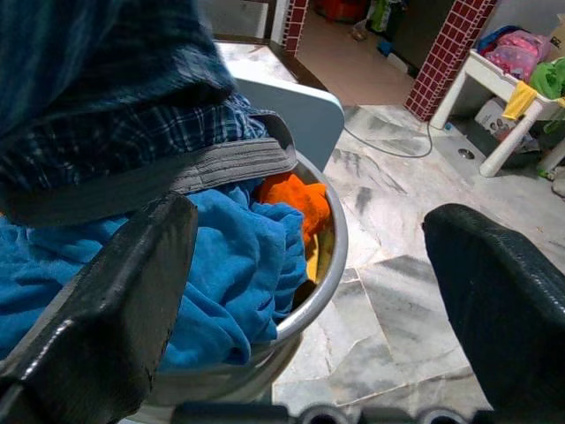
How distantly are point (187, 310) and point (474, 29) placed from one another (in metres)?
1.875

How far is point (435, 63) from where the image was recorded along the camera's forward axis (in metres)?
1.765

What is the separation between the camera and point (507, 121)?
1.608m

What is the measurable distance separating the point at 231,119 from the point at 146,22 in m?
0.101

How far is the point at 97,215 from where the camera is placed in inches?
9.36

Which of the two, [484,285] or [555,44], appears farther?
[555,44]

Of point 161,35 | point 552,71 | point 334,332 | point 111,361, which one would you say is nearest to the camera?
point 111,361

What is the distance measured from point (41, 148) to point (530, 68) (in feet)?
5.824

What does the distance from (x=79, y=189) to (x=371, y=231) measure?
1.100 m

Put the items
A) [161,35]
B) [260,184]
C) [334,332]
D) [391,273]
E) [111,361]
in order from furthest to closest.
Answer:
[391,273] → [334,332] → [260,184] → [161,35] → [111,361]

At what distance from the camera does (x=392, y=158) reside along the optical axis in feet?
5.188

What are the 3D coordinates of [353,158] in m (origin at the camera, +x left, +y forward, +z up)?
(-0.309, 1.523, 0.220)

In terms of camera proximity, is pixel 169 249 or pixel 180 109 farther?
pixel 180 109

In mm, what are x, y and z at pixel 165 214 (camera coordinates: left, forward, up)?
(27, 83, -1)

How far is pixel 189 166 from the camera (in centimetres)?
26.8

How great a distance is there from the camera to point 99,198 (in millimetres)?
240

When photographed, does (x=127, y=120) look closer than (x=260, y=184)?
Yes

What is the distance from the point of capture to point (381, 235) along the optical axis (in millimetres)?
1234

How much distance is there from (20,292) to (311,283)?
0.749ft

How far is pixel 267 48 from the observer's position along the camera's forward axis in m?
1.125

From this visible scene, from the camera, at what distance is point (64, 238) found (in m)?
0.234

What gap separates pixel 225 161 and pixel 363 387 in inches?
31.30

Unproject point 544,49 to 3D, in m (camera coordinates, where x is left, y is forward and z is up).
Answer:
(-1.069, 1.435, 0.652)
